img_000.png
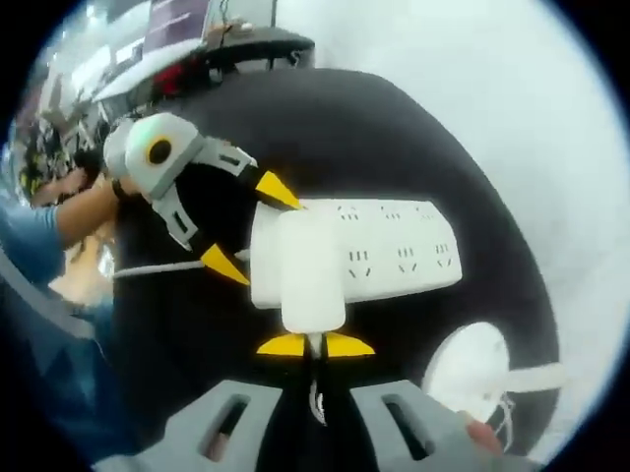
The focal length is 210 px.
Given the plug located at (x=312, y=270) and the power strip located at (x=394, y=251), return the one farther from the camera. the power strip
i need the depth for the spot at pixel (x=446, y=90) 351 mm
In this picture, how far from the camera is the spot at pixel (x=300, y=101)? 345 mm
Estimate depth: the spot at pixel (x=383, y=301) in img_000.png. 188 mm
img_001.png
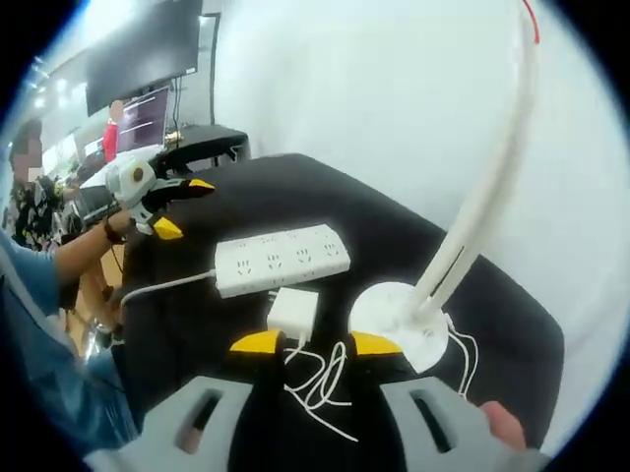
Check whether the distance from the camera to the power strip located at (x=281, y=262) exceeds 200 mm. yes
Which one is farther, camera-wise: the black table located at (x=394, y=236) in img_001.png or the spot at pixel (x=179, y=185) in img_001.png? the black table located at (x=394, y=236) in img_001.png
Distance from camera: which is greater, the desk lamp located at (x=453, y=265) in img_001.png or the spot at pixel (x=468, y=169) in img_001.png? the spot at pixel (x=468, y=169) in img_001.png
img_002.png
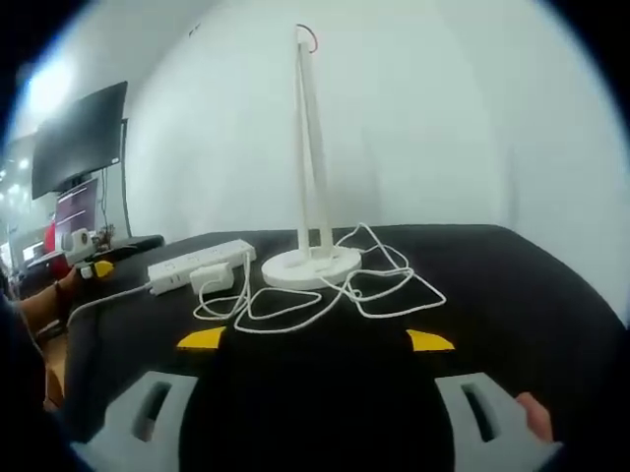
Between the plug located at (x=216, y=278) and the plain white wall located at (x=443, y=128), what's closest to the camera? the plug
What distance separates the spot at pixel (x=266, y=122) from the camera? 656 mm
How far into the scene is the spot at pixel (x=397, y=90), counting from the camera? 446 mm
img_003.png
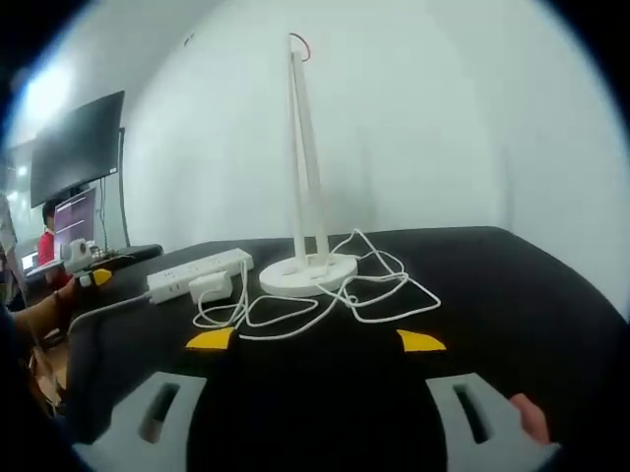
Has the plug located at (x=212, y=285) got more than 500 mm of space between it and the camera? no
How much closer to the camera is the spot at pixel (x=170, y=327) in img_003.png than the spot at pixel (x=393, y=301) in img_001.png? 93 mm
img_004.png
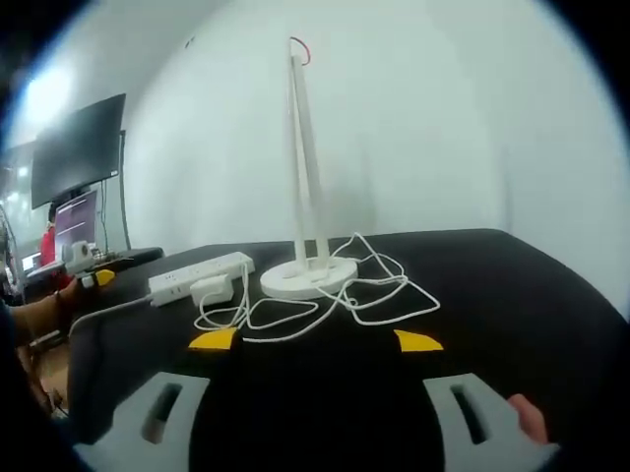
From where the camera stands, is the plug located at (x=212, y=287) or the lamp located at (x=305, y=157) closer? the plug
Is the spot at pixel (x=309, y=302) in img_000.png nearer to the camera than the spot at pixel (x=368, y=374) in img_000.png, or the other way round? the spot at pixel (x=368, y=374) in img_000.png
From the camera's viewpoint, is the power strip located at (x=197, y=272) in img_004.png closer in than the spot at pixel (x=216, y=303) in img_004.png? no
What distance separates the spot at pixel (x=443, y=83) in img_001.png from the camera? 314 mm
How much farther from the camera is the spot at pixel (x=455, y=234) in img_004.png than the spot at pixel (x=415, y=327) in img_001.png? 200 mm
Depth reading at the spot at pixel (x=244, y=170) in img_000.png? 170 mm
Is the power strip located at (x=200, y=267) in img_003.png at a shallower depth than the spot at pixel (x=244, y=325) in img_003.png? no
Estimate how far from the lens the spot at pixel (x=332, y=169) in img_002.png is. 593 mm
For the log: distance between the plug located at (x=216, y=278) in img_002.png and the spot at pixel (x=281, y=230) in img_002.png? 499 mm
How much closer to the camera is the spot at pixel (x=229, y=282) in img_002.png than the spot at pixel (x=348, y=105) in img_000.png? 114 mm
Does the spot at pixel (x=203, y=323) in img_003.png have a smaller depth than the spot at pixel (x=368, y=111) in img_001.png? yes
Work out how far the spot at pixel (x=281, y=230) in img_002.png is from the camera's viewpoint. 725 mm
